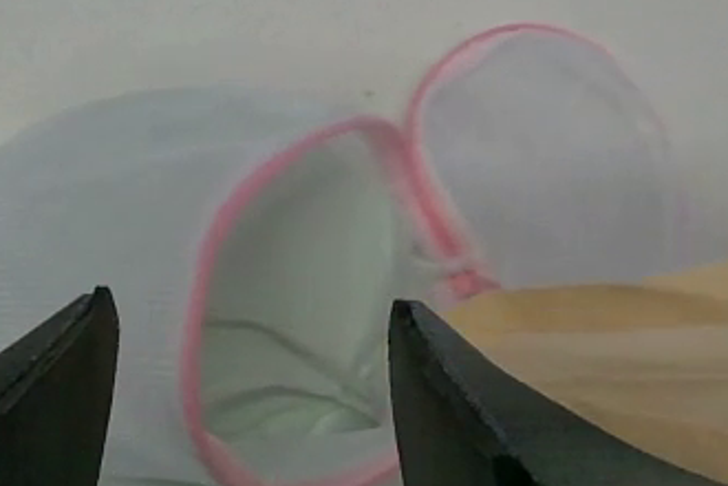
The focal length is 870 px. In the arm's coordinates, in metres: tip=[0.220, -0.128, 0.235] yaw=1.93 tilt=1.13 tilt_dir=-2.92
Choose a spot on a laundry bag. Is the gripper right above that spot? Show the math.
Laundry bag: pixel (482, 199)
Going straight down, the gripper lands at: (117, 372)
Offset right in the picture ≈ 0.172 m
Offset up in the picture ≈ 0.088 m
Picture right, in the arm's axes = (cos(yaw), sin(yaw)) = (cos(1.93), sin(1.93)) = (-0.352, 0.936)
Picture up, in the arm's axes = (-sin(yaw), cos(yaw)) = (-0.936, -0.352)
Move = offset right × picture right + offset up × picture up = 0.172 × (-0.352, 0.936) + 0.088 × (-0.936, -0.352) = (-0.143, 0.130) m
Goal = tip + move = (0.220, -0.128) + (-0.143, 0.130) = (0.077, 0.002) m
Length of the move = √((-0.143)² + 0.130²) = 0.193 m
Lined up (within 0.02 m)? 0.193 ≥ 0.02, so no
